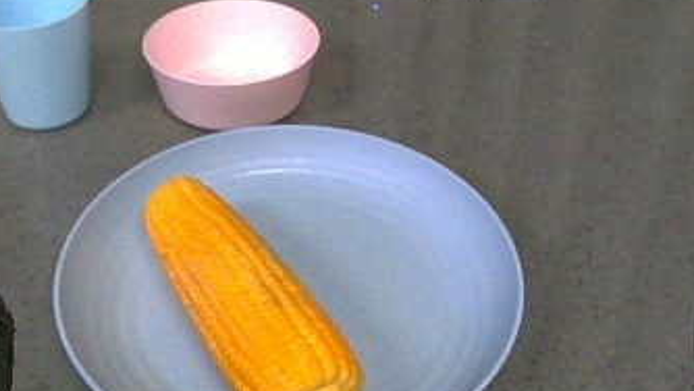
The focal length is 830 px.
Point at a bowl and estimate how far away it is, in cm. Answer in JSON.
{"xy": [229, 57], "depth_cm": 61.3}
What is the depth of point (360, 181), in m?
0.48
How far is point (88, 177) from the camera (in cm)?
51.1
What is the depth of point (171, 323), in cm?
39.9
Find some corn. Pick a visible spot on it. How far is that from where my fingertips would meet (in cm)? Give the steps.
Where the fingertips would meet: at (348, 314), depth ≈ 10.0 cm
Corn: at (285, 356), depth ≈ 33.4 cm
Forward = object depth - fingertip depth = 33.4 - 10.0 = 23.4 cm
Right of the fingertips ≈ -0.7 cm
Down from the fingertips ≈ 6.9 cm
Distance = √(forward² + right² + down²) = √(23.4² + (-0.7)² + 6.9²) = 24.4 cm
